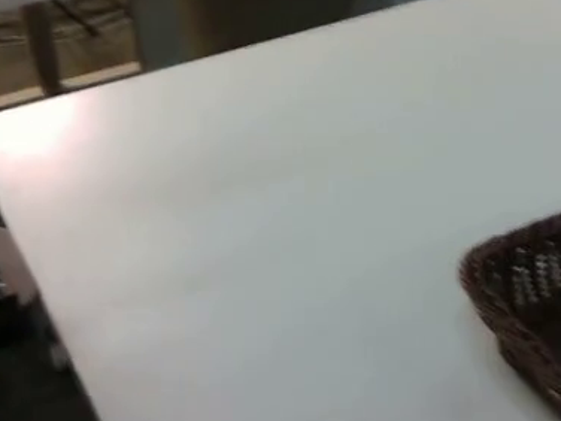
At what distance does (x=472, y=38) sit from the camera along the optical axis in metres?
1.031

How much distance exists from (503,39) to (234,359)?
0.564 metres

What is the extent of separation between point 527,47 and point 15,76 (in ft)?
6.418

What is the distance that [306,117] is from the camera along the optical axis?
2.969 feet

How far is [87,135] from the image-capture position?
89.5 centimetres

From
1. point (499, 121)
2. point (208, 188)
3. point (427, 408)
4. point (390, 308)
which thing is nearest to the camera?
point (427, 408)

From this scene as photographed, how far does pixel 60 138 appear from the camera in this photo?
89.2 centimetres

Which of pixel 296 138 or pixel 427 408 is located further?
pixel 296 138

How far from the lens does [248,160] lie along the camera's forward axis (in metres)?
0.844

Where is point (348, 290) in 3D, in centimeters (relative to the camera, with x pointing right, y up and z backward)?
(5.2, -6.1, -68.8)

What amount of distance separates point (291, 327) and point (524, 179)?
27.5 centimetres

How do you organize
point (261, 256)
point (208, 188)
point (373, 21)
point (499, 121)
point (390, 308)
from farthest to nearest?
point (373, 21) > point (499, 121) > point (208, 188) > point (261, 256) > point (390, 308)

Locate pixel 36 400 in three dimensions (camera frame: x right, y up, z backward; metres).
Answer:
(-0.439, -0.344, -1.659)

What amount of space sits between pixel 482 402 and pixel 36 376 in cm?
127.7

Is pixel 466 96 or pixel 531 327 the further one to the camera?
pixel 466 96

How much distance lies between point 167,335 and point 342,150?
11.06 inches

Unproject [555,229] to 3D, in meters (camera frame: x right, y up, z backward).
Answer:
(0.191, -0.013, -0.624)

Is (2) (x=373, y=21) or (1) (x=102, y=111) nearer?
(1) (x=102, y=111)

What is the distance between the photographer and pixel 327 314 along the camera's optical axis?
26.27 inches

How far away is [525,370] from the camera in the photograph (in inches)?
23.03

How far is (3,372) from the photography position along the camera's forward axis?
172.5cm

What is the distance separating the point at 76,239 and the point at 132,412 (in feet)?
0.670

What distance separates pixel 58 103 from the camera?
37.30 inches
